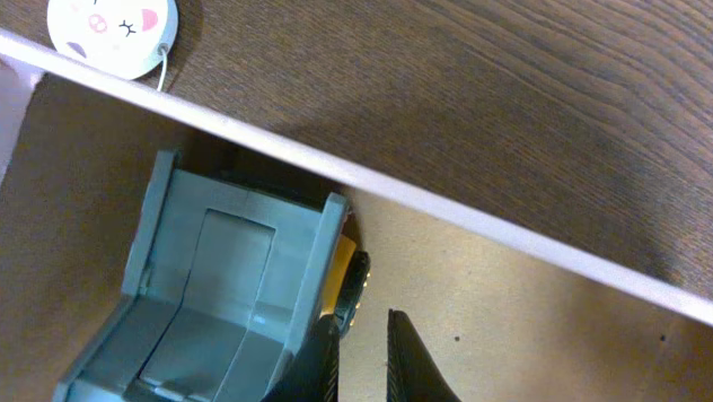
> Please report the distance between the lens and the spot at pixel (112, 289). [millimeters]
155 mm
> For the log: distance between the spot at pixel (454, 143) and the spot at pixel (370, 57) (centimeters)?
4.9 cm
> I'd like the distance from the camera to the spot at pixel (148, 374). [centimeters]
10.5 cm
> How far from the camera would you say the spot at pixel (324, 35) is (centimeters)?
14.9 cm
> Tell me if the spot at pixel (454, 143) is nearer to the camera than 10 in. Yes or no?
yes
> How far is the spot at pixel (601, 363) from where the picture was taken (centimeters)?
14.1 cm
